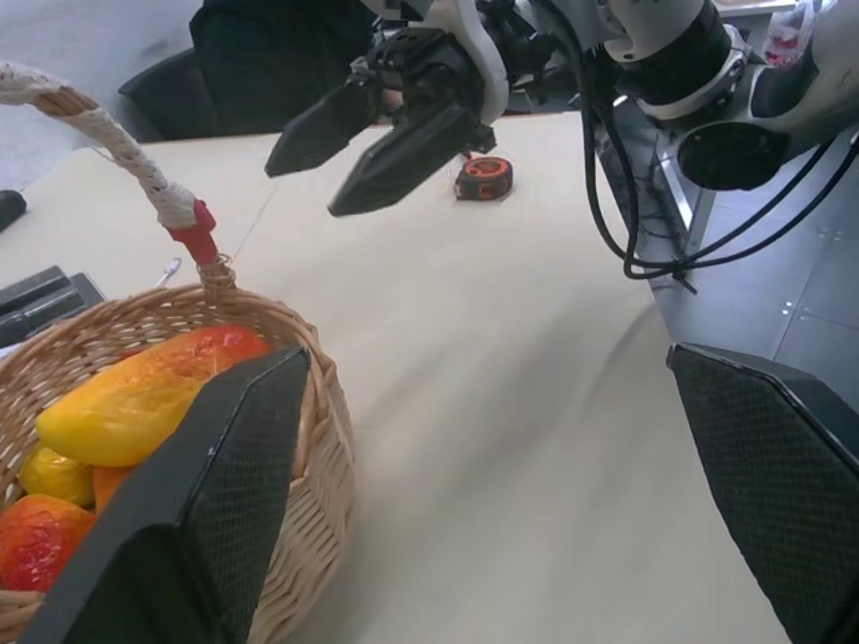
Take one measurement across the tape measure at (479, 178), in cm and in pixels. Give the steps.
Physical span ≈ 5.7 cm
Edge pixels: (457, 178), (512, 178)
Apparent span = 512 - 457 = 55 px
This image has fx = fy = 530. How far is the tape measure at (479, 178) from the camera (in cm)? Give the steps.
Distance = focal length × physical span / apparent span = 530 × 5.7 / 55 = 54.9 cm
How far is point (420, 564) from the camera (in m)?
0.273
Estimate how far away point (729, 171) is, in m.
0.325
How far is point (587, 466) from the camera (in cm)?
30.9
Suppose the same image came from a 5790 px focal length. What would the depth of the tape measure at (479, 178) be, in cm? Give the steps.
Distance = focal length × physical span / apparent span = 5790 × 5.7 / 55 = 600.1 cm
